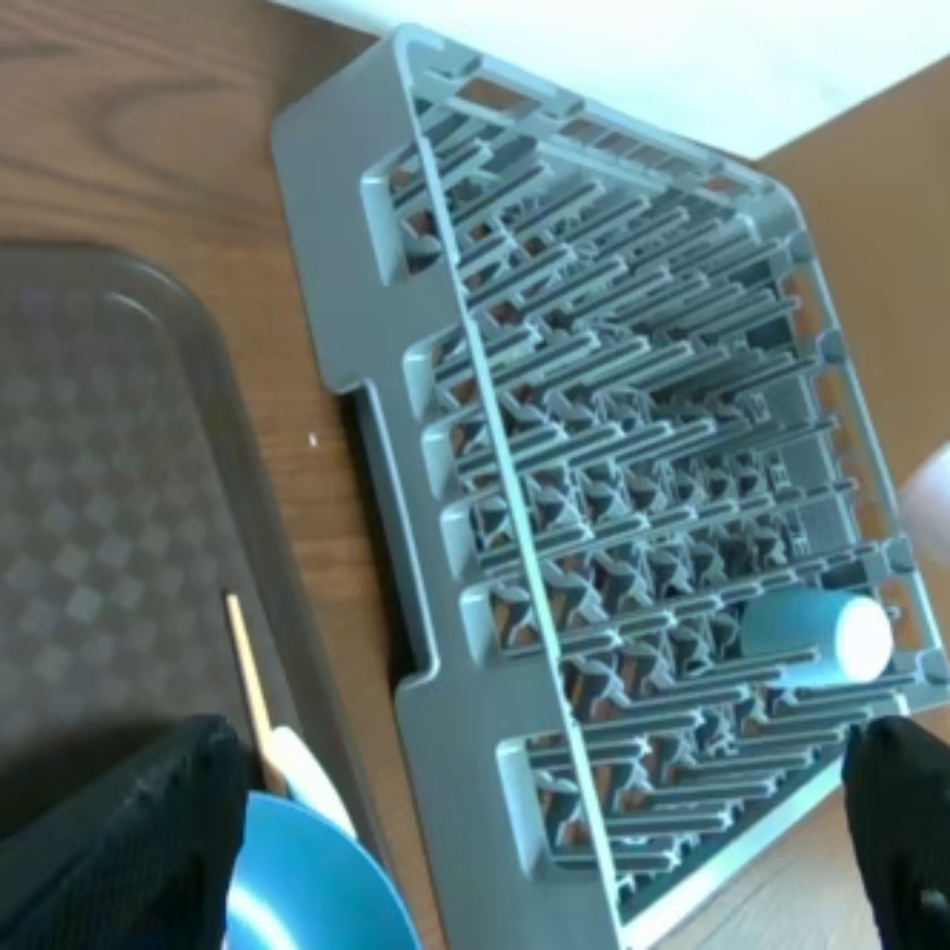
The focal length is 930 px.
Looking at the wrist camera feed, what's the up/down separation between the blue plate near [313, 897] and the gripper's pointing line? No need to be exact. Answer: down: 0.25 meters
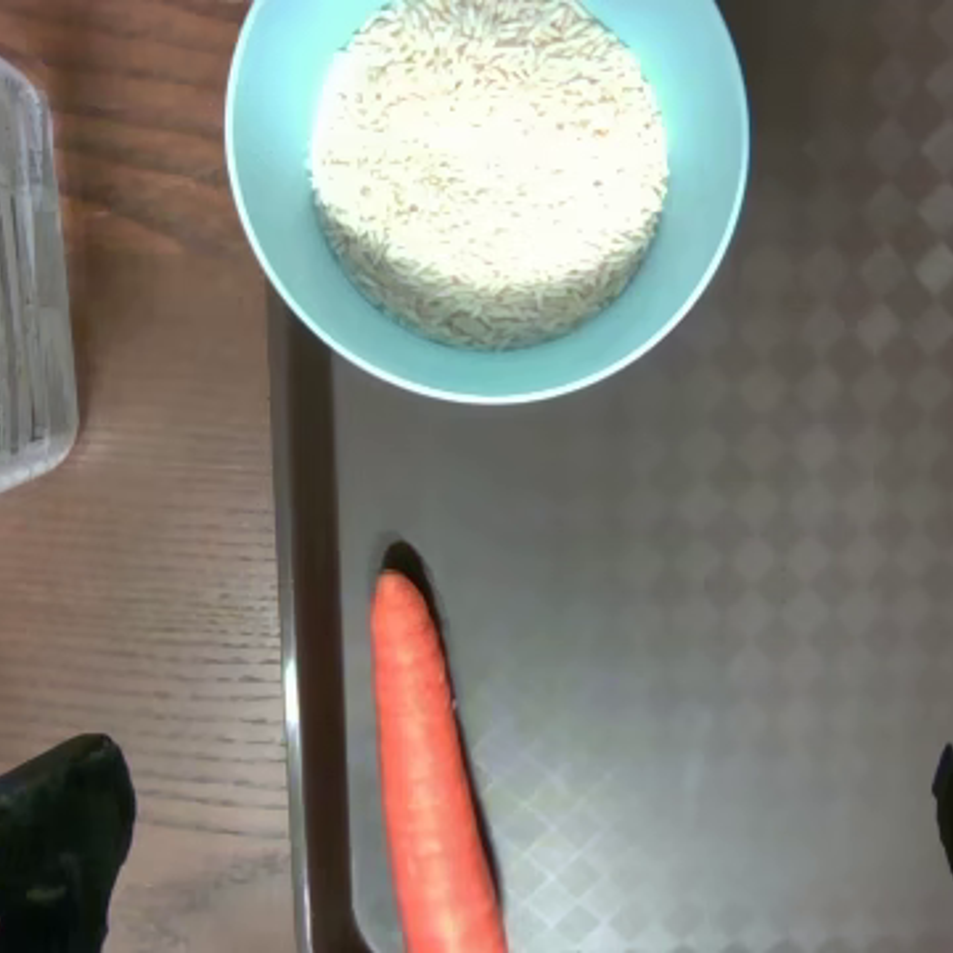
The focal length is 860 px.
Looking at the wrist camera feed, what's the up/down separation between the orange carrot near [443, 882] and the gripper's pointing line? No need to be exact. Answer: down: 0.14 meters
